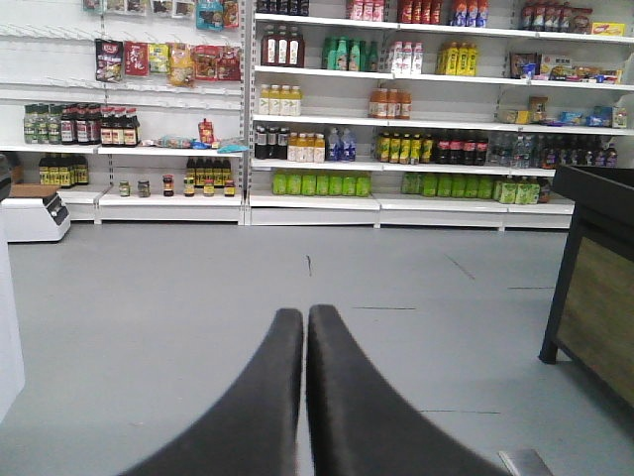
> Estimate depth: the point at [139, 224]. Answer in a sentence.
The distance between the lens and the point at [139, 224] is 3.07 metres.
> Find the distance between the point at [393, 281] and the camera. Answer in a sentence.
The camera is separated from the point at [393, 281] by 2.57 metres.
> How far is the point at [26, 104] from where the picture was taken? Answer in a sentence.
From where the picture was taken, the point at [26, 104] is about 3.15 metres away.
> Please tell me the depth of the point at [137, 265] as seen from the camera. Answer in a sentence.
The image puts the point at [137, 265] at a depth of 2.48 metres.
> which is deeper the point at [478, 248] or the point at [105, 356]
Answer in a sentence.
Given the point at [478, 248] and the point at [105, 356], the farther one from the lens is the point at [478, 248].
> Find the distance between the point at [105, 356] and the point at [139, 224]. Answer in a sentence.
The distance separating the point at [105, 356] and the point at [139, 224] is roughly 1.46 metres.
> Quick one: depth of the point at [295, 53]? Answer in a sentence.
The camera sees the point at [295, 53] at a depth of 3.04 metres.
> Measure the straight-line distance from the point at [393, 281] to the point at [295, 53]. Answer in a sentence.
The real-world distance between the point at [393, 281] and the point at [295, 53] is approximately 1.52 metres.
